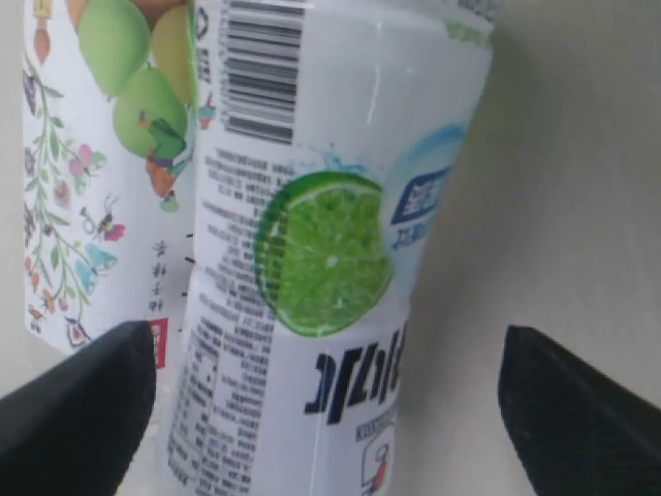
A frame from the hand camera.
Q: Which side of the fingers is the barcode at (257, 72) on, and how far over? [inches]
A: left by 0.6 in
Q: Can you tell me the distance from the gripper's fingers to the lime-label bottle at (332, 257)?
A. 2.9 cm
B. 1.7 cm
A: A
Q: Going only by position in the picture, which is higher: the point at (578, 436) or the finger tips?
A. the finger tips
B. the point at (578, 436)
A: A
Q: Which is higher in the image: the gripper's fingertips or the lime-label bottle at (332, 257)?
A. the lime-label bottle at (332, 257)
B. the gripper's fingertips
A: A
